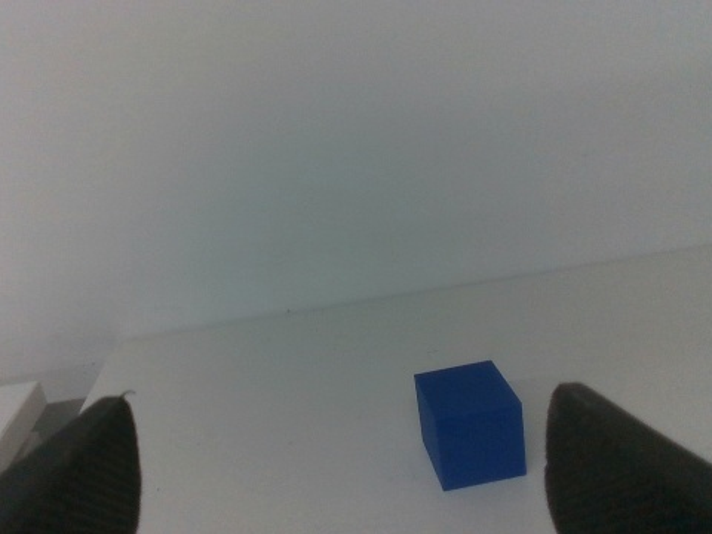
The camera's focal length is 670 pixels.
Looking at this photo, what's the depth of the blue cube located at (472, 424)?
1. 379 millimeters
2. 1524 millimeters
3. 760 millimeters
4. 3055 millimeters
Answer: 1.
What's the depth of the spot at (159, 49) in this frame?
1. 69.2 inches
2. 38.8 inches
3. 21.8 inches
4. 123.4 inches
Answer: 3.
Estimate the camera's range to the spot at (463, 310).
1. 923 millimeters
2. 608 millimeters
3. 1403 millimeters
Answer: 2.
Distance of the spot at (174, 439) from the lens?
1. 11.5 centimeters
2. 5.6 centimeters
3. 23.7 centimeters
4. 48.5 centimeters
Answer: 4.
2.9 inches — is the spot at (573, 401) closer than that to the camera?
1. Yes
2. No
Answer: 2.
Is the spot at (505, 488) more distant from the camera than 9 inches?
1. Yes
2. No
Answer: 1.
